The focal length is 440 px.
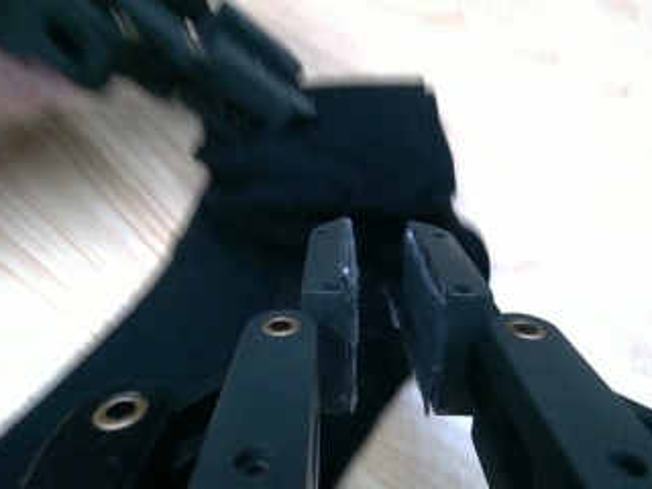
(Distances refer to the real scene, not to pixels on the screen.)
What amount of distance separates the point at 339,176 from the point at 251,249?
39mm

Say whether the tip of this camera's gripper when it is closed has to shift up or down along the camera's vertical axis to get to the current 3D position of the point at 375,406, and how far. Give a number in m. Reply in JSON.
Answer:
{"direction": "down", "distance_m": 0.036}

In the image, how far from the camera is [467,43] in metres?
0.202

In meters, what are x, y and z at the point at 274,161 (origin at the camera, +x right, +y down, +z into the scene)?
(-0.018, -0.029, 0.154)

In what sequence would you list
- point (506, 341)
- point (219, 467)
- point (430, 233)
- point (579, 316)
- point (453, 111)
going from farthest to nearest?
point (453, 111)
point (579, 316)
point (430, 233)
point (506, 341)
point (219, 467)

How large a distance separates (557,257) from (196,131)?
14.4 centimetres

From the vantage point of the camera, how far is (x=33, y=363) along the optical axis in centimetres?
13.6

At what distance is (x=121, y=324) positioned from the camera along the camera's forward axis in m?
0.133

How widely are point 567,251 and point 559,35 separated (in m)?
0.119

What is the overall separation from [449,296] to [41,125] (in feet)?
0.633

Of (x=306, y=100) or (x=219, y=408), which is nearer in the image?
(x=219, y=408)

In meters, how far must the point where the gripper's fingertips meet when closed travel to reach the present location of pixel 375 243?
0.034

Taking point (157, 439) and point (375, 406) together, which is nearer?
point (157, 439)

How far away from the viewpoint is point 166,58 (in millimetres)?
118

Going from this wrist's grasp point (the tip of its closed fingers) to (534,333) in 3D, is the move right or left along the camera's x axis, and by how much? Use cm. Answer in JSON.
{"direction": "right", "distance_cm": 2.1}

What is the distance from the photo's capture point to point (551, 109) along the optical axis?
17.7 centimetres

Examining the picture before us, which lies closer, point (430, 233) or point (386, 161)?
point (430, 233)

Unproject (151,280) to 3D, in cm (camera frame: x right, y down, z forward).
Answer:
(-5.7, 1.2, 14.7)

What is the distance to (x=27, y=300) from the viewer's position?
0.147 m

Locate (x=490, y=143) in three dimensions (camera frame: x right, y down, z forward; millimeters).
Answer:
(64, -39, 170)

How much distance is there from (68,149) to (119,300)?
77 mm

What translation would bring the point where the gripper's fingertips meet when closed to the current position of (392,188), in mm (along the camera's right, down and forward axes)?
(10, -26, 40)

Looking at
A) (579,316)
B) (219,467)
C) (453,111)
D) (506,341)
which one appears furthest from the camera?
(453,111)

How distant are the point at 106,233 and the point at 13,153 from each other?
0.064 metres

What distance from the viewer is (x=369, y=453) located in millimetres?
116

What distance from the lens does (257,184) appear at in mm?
153

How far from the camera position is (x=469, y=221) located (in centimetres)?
15.1
